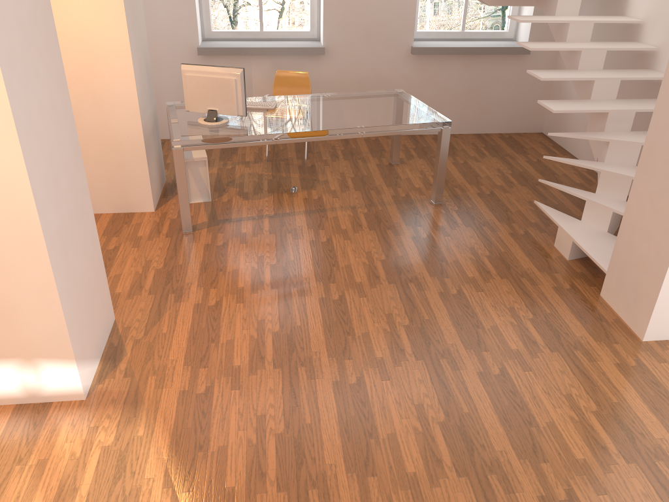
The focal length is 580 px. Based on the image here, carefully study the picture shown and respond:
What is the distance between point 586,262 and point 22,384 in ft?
12.2

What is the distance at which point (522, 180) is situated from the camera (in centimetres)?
564

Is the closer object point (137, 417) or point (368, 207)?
point (137, 417)

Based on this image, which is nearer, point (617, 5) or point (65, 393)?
point (65, 393)

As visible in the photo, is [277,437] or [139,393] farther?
[139,393]

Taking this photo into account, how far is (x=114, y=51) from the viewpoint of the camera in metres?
4.24

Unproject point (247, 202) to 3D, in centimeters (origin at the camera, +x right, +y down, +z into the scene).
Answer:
(-76, -43, 508)

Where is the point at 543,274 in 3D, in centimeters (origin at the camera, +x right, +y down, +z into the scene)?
(149, 16, 411)

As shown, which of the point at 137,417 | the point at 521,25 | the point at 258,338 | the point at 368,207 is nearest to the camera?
the point at 137,417

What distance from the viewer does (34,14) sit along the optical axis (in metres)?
2.48

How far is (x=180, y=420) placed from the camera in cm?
284

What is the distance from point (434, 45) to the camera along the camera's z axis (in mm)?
6375

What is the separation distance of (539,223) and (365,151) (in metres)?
2.18

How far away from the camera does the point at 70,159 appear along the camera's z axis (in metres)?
2.87

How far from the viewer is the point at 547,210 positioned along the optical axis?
4.61 m

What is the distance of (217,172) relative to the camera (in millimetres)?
5685

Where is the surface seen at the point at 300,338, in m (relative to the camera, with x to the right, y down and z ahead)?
(-0.20, 0.52, 3.42)

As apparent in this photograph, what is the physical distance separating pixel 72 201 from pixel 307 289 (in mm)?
1587

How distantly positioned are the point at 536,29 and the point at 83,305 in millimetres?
5599

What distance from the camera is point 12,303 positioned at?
2633 mm

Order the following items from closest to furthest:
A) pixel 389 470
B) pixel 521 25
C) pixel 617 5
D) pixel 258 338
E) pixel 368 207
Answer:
pixel 389 470, pixel 258 338, pixel 368 207, pixel 617 5, pixel 521 25

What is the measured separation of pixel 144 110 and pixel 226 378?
2531 millimetres

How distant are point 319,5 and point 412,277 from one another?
3.75m
